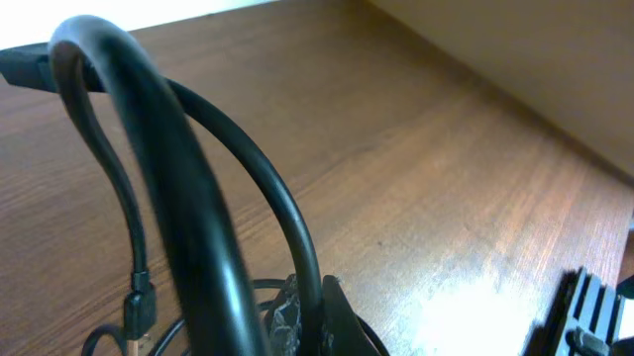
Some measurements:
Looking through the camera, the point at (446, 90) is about 26 inches away.
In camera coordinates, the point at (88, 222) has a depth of 13 inches.
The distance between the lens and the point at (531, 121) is 27 inches.
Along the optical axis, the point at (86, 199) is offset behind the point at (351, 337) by 11 inches.
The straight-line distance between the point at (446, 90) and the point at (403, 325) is 20 inches.
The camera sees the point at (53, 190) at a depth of 14 inches.
